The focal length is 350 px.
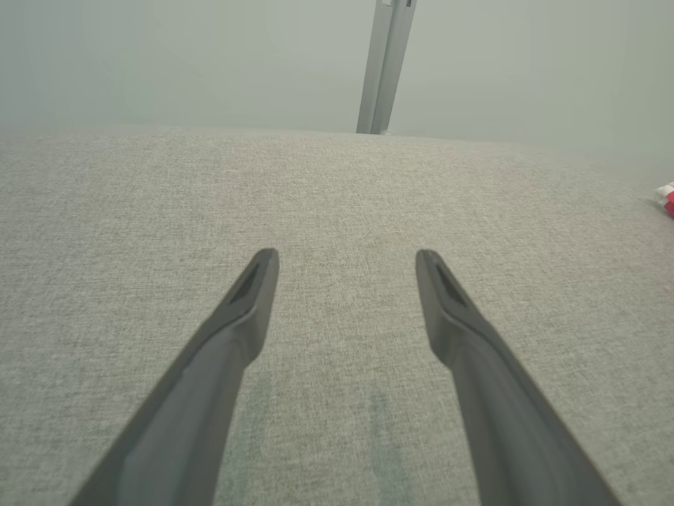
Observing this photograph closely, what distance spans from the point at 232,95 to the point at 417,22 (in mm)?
357

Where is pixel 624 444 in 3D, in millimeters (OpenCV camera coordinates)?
(120, 80, 140)

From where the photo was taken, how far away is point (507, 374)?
0.219 ft

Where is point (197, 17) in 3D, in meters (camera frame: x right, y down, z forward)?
(-0.219, -0.372, 0.518)

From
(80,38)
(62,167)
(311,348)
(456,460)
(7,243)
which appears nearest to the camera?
(456,460)

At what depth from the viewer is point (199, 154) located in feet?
0.904

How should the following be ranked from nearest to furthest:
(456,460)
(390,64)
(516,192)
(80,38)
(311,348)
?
(456,460) → (311,348) → (516,192) → (80,38) → (390,64)

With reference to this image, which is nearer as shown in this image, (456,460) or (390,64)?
(456,460)

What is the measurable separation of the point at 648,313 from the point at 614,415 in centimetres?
8.4

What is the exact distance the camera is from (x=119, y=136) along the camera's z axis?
0.951ft

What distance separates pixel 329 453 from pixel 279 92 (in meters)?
0.624

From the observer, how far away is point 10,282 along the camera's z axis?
0.520ft

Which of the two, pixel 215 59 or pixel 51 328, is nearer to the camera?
pixel 51 328

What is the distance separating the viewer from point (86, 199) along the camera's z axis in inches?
8.34

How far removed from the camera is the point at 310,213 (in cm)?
22.6

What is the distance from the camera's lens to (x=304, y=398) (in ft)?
0.451

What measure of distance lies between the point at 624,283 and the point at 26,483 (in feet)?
1.006

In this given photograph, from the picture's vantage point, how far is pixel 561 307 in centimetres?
19.0

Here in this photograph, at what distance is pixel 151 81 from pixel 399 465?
26.16 inches

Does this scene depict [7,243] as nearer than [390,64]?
Yes

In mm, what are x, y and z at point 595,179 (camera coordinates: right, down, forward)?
(263, -75, 342)

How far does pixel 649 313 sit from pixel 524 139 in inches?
28.26

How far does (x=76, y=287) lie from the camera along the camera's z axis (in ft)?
0.529
